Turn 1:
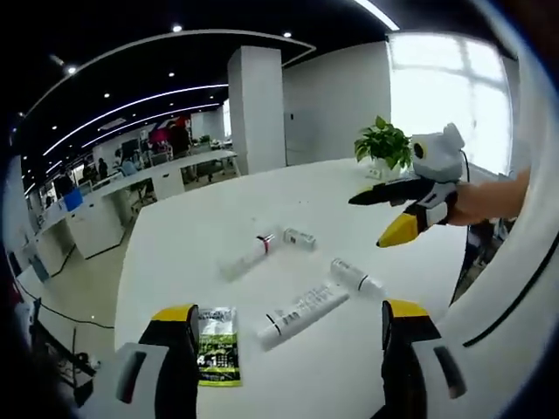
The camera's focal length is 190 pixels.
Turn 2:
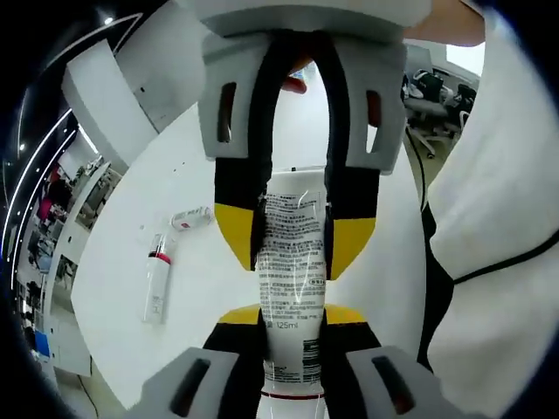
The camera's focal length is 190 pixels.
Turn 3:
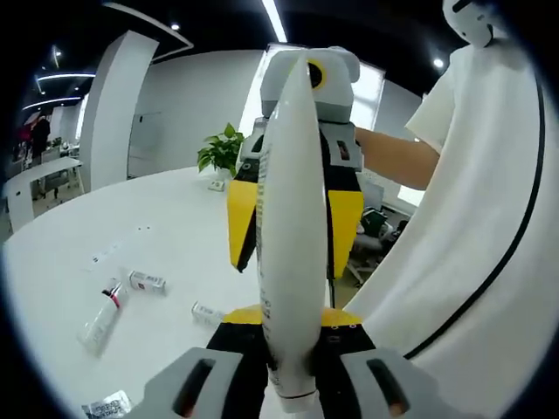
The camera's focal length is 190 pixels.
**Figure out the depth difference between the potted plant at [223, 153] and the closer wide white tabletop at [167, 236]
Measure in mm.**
404 mm

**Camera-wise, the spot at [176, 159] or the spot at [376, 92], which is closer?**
the spot at [376, 92]

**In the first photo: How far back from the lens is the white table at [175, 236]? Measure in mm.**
542 mm

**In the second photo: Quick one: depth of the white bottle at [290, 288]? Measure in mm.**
91 mm

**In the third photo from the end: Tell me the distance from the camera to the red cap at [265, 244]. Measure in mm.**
446 mm

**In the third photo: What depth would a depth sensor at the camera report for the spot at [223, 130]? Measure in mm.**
2216 mm

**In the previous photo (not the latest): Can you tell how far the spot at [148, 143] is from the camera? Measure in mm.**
1912 mm

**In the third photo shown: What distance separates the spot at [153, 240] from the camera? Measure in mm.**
433 mm

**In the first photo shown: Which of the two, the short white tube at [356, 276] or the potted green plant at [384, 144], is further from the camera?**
the potted green plant

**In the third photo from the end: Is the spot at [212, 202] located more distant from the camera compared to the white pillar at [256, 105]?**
no

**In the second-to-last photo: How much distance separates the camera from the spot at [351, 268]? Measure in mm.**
223 mm

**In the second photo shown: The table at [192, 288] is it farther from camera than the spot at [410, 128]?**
no

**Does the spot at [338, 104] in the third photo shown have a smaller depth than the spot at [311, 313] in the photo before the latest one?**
no

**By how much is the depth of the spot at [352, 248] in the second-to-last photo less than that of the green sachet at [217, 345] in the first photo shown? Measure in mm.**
147 mm

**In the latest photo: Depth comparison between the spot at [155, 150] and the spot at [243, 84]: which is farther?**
the spot at [155, 150]

